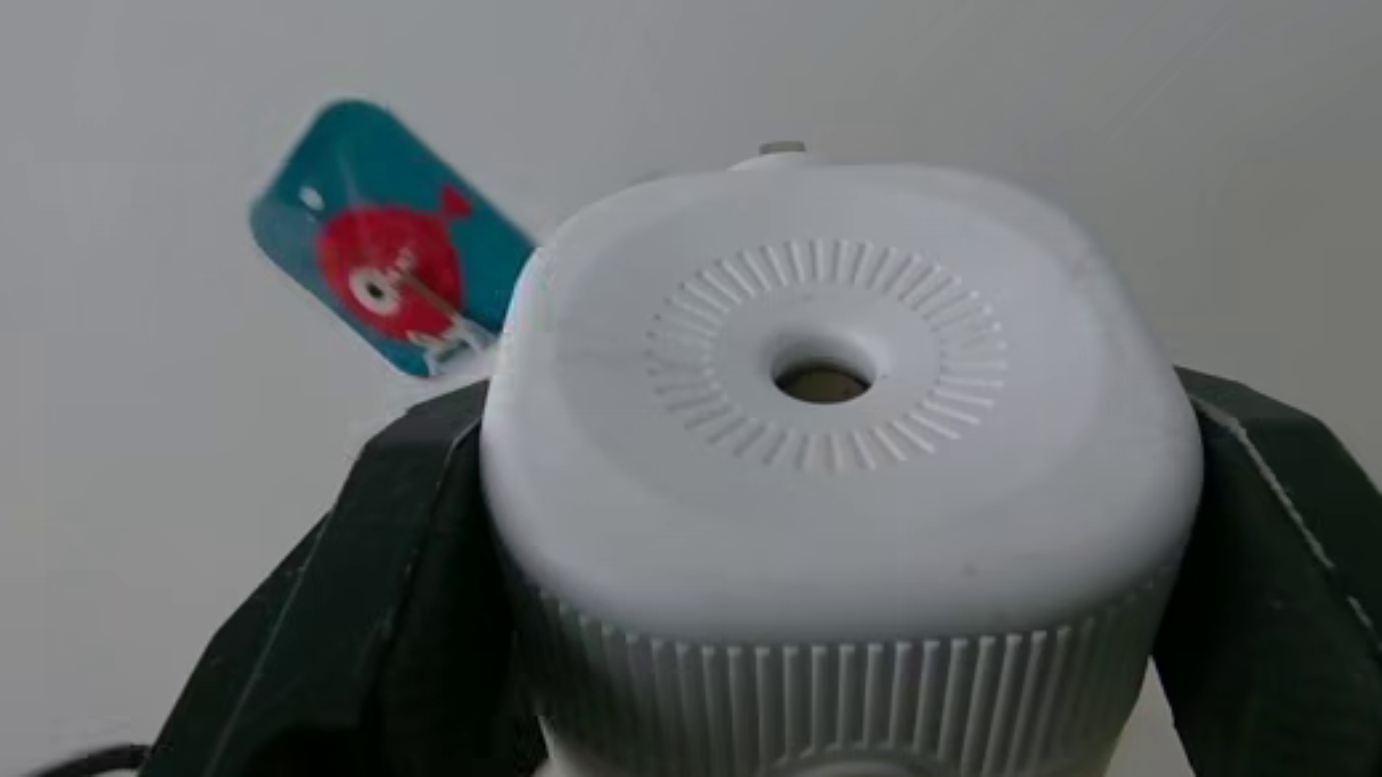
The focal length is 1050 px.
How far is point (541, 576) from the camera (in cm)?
7.1
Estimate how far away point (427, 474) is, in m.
0.074
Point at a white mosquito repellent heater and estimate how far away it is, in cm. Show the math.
Position in the image: (842, 448)
Endpoints: (496, 521), (1188, 521)
Size in the image = 1188 - 496 = 692 px
True size ≈ 4.8 cm
Distance from the camera = focal length * true size / size in the image = 1050 * 4.8 / 692 = 7.3 cm
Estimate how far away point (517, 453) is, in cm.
7.5
